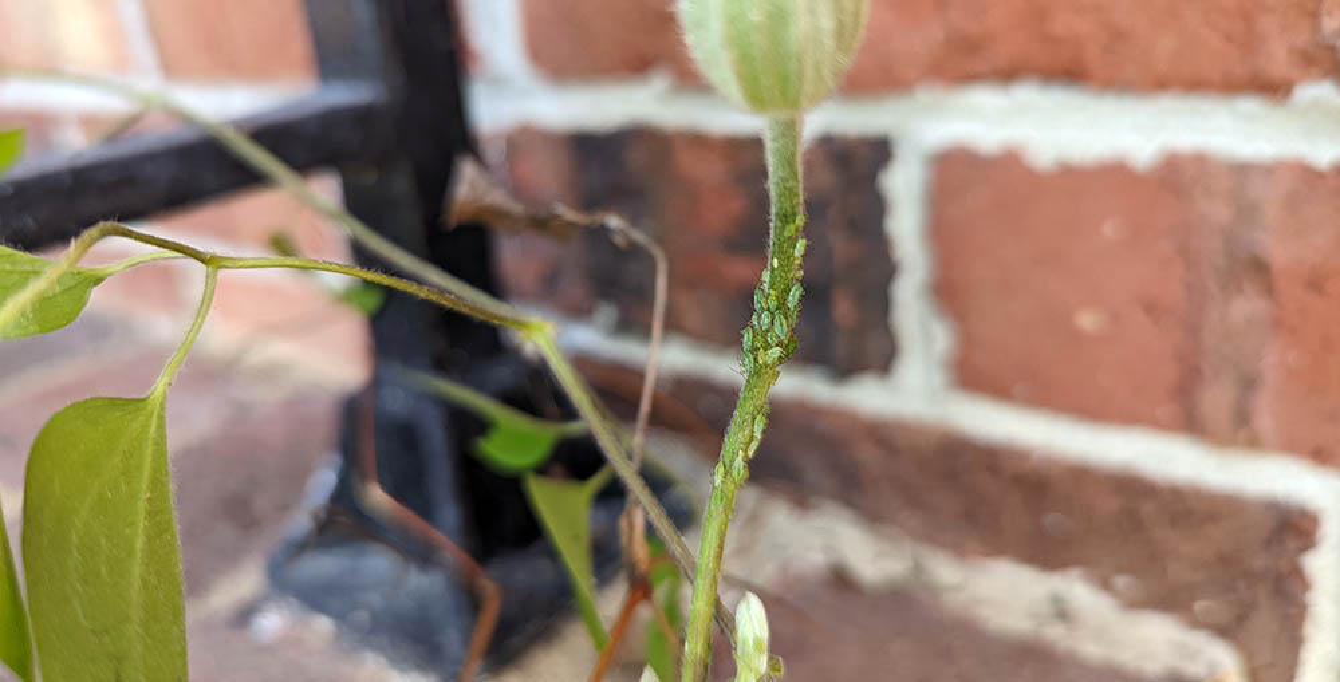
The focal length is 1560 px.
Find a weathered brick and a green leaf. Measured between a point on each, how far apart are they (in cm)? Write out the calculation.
Weathered brick: pixel (709, 235), depth ≈ 34.5 cm
Green leaf: pixel (570, 537), depth ≈ 24.7 cm
Offset in the image plane ≈ 6.0 cm
Depth offset = 34.5 − 24.7 = 9.8 cm
Straight-line distance = √(offset in the image plane² + depth offset²) = √(6.0² + 9.8²) = 11.5 cm
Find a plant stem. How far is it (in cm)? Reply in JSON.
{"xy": [623, 465], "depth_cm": 22.3}
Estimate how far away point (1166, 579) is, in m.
0.300
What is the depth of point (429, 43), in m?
0.329
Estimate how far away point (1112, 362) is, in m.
0.298
